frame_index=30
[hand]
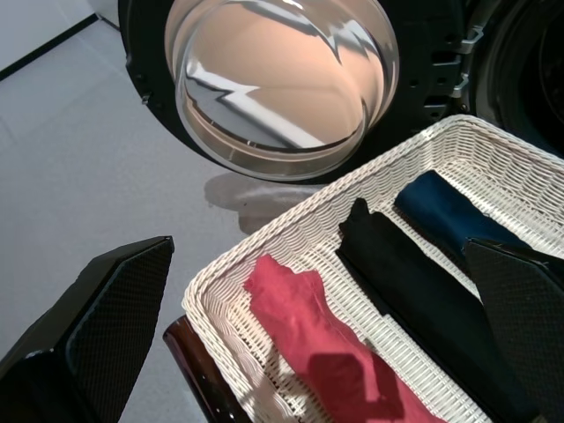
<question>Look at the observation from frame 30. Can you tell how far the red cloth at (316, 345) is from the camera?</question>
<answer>33.0 cm</answer>
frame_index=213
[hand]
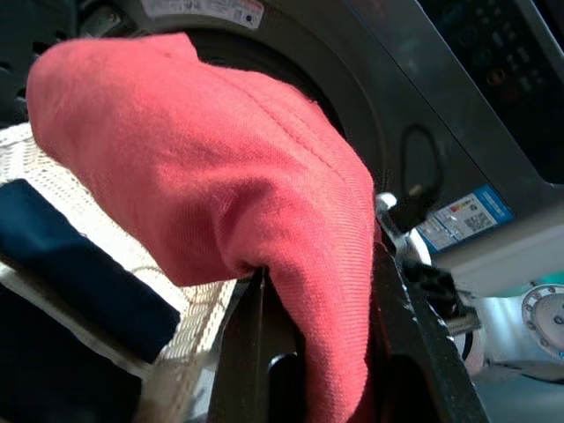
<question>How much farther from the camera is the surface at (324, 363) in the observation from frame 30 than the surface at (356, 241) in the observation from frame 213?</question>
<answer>23.8 cm</answer>
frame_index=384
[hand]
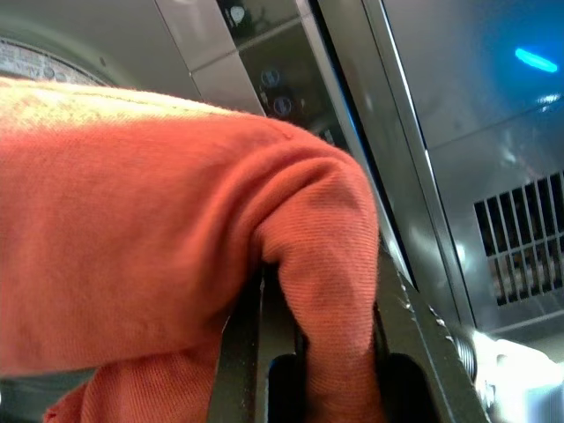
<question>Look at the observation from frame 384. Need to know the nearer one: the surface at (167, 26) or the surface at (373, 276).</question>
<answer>the surface at (373, 276)</answer>
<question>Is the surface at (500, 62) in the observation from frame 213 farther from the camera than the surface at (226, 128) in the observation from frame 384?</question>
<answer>yes</answer>
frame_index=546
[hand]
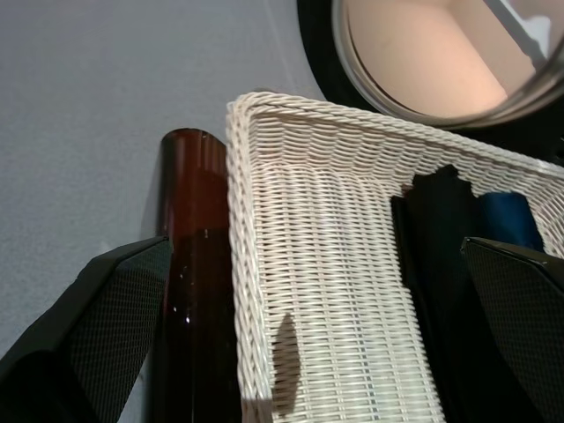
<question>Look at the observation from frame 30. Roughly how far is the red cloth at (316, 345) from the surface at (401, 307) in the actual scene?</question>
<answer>9.9 cm</answer>
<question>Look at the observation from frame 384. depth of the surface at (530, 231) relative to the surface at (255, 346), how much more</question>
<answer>23.5 cm</answer>
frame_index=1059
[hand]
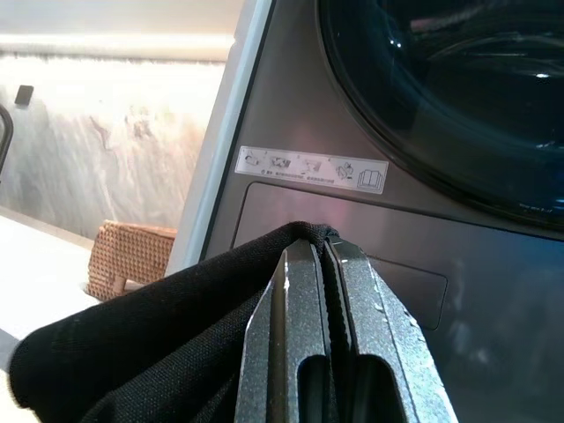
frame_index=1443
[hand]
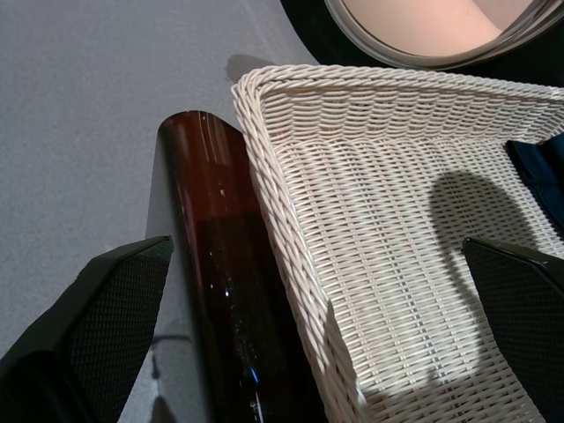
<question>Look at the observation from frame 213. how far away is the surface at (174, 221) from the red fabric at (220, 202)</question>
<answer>1.7 cm</answer>
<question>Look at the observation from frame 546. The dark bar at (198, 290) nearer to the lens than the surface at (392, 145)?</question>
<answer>yes</answer>
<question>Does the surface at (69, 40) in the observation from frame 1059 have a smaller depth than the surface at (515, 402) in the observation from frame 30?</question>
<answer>no</answer>
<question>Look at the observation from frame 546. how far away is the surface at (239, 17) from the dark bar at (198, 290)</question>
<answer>95.1 cm</answer>
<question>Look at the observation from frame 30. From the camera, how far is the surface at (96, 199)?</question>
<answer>99.2 cm</answer>
